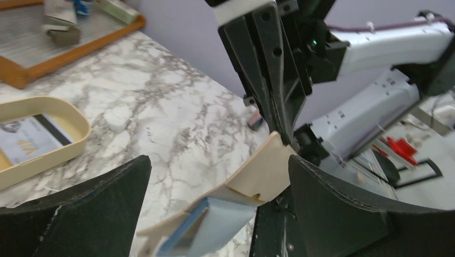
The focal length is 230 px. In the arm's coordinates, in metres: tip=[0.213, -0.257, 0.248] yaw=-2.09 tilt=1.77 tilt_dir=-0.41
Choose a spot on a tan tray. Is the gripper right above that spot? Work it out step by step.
Tan tray: at (65, 115)
Where the gripper would land: below the image
Gap right in the image ≈ -0.177 m
Gap up in the image ≈ 0.204 m
Image right, in the arm's axes = (cos(yaw), sin(yaw)) = (cos(-2.09), sin(-2.09)) = (-0.496, -0.868)
Image up, in the arm's axes = (-sin(yaw), cos(yaw)) = (0.868, -0.496)
Move = gap right × image right + gap up × image up = -0.177 × (-0.496, -0.868) + 0.204 × (0.868, -0.496) = (0.265, 0.052) m
New position = tip + move = (0.213, -0.257) + (0.265, 0.052) = (0.478, -0.205) m
Length of the move = √(0.265² + 0.052²) = 0.270 m
Lined up (within 0.02 m)? 0.270 ≥ 0.02, so no
